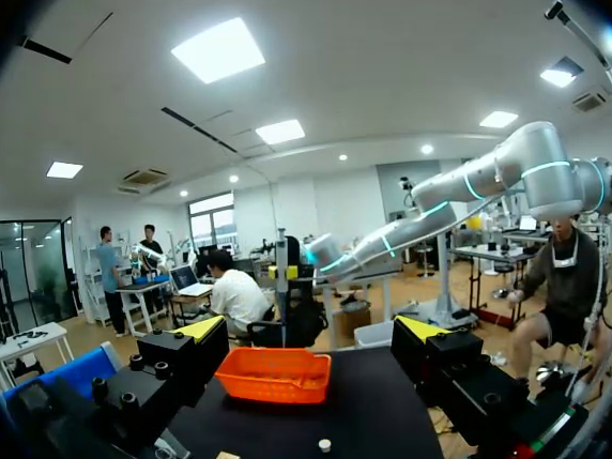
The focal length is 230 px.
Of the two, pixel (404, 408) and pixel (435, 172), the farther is pixel (435, 172).
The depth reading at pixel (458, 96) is 2.1 metres.
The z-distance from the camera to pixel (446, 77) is 1.8 metres.
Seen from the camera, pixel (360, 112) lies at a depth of 2.8 metres.
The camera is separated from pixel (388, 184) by 5.2 metres.
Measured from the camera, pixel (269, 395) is 0.4 metres away.
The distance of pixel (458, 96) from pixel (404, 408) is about 3.3 metres.
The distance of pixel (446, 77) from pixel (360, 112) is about 1.3 metres.
